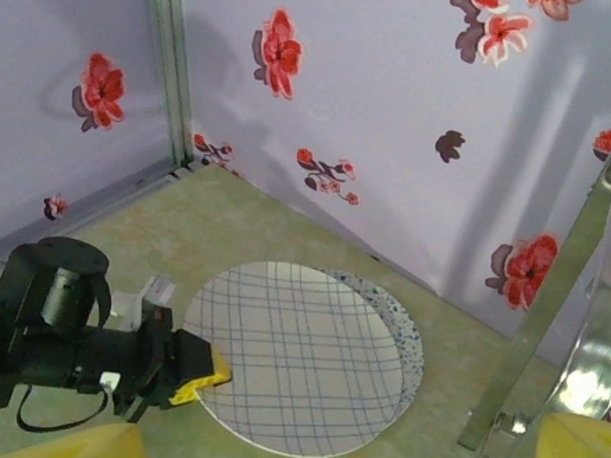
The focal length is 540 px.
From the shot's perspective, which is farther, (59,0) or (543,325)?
(59,0)

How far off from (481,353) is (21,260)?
0.515 metres

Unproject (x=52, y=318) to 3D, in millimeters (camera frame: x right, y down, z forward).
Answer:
(-199, 70, 432)

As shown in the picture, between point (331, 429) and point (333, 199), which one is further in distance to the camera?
point (333, 199)

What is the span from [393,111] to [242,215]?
301 millimetres

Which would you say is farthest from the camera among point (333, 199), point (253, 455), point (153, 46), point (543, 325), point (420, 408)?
point (153, 46)

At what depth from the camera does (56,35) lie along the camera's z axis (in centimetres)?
71.5

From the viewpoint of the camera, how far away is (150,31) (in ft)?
2.670

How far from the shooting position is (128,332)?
50.8 centimetres

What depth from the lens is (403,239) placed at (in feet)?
2.384

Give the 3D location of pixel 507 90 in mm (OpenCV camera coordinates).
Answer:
(204, -140, 536)

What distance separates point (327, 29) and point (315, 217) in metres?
0.282

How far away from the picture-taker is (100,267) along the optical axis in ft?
1.462

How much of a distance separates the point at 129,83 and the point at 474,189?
0.538m

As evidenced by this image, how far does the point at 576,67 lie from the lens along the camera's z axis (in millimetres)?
483

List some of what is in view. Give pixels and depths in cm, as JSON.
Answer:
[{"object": "teal-speckled plate", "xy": [396, 322], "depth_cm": 67.0}, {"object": "metal corner post", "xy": [167, 38], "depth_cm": 82.2}, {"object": "chrome rack tube", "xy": [597, 300], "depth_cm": 18.7}]

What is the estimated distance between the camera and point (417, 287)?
0.738 meters

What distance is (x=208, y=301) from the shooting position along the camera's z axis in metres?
0.670
